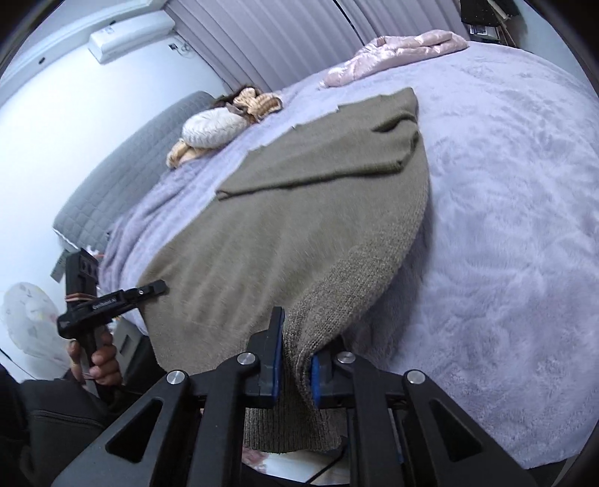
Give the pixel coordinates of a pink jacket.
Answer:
(393, 53)

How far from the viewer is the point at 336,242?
0.177 meters

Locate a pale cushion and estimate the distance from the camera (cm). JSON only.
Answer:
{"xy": [213, 127], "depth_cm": 89.0}

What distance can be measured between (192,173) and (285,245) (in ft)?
3.131

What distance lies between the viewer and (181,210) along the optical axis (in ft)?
1.996

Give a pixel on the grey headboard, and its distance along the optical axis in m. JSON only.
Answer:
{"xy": [124, 168], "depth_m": 1.074}

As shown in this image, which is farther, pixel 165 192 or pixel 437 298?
pixel 165 192

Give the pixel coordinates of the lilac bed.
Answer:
(505,224)

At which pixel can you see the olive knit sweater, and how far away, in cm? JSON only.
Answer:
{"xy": [300, 209], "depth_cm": 23.4}

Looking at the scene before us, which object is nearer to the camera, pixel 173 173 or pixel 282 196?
pixel 282 196

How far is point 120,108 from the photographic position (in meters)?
1.093

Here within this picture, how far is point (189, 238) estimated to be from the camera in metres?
0.372

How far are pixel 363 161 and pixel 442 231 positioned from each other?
122 mm

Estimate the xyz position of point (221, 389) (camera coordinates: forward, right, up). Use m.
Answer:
(0.063, -0.023, -0.042)

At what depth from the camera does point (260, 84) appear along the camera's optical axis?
1.766m

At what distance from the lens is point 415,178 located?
163 mm

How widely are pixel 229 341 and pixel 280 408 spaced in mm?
93

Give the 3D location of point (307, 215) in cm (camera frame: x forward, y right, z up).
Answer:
(22.0, 1.4, 4.0)

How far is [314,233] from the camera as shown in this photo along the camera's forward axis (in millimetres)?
197

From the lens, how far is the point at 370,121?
0.915 ft

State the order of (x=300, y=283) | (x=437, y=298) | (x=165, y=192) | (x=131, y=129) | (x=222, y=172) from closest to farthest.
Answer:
(x=437, y=298) < (x=300, y=283) < (x=222, y=172) < (x=165, y=192) < (x=131, y=129)

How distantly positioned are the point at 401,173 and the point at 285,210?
12.7cm
